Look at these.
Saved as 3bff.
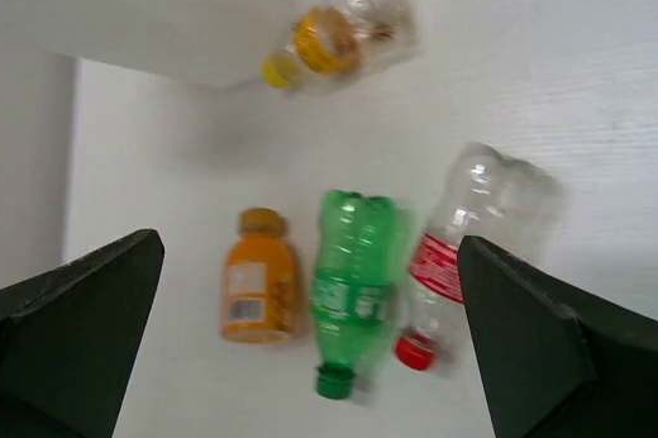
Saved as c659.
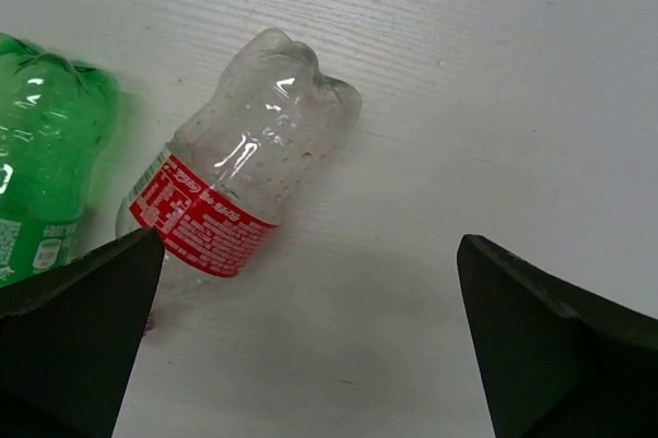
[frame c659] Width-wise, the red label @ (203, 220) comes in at 3.0 centimetres.
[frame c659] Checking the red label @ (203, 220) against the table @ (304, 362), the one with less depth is the red label.
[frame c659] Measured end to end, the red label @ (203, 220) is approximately 5.2 centimetres.
